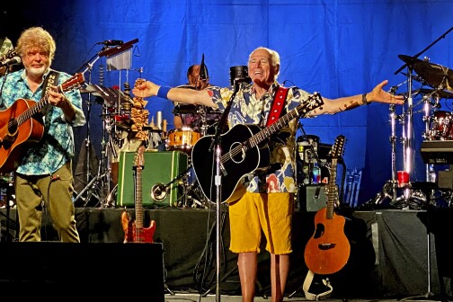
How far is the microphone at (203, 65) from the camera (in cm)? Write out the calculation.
Edge pixels: (202, 53), (205, 80)
Physical size across the line of sight ≈ 36.0 cm
Size in pixels = √((205 − 202)² + (80 − 53)²) = 27 px
Focal length ≈ 730 px
Depth = focal length × physical size / size in pixels = 730 × 36.0 / 27 = 973.3 cm
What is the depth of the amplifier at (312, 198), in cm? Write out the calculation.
Edge pixels: (298, 198), (326, 198)
Physical size across the line of sight ≈ 30.0 cm
Size in pixels = 326 − 298 = 28 px
Depth = focal length × physical size / size in pixels = 730 × 30.0 / 28 = 782.1 cm
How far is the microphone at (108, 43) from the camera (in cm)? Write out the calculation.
Edge pixels: (97, 43), (123, 41)
Physical size across the line of sight ≈ 33.1 cm
Size in pixels = √((123 − 97)² + (43 − 41)²) = 26 px
Depth = focal length × physical size / size in pixels = 730 × 33.1 / 26 = 929.3 cm
